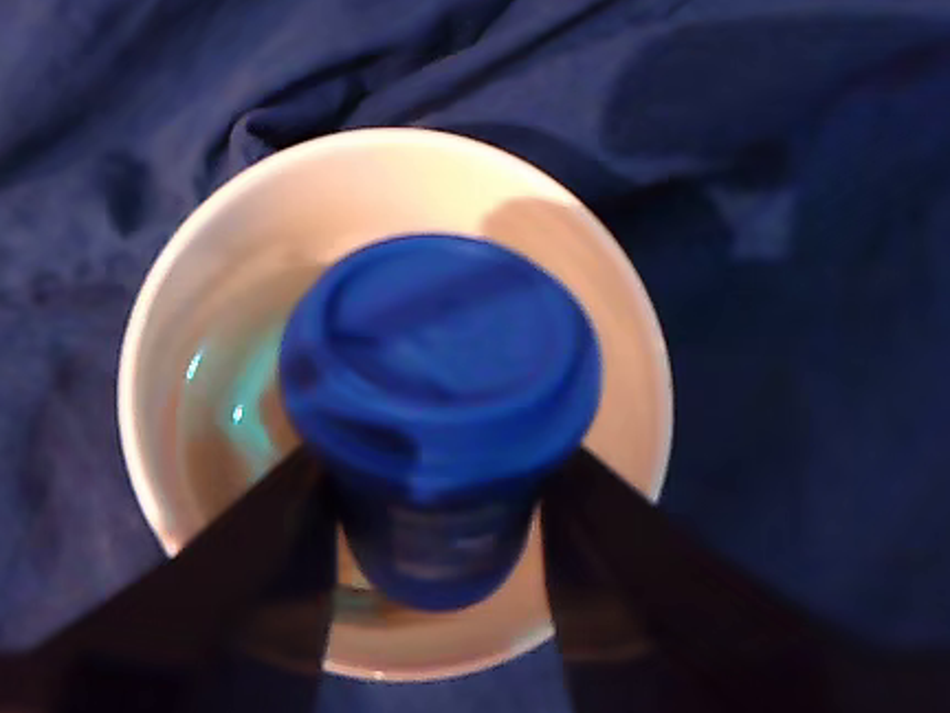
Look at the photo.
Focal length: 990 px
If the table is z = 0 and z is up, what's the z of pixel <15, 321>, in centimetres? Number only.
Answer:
1.8
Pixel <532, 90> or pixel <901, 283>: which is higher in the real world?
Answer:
pixel <532, 90>
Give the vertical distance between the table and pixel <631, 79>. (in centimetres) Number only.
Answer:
4.4
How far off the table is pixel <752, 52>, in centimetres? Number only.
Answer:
4.7
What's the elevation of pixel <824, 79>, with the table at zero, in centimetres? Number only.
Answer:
4.4
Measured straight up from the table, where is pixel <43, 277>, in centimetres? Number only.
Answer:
3.2
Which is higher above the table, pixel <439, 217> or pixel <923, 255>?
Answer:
pixel <439, 217>
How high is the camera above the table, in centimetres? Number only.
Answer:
22.2
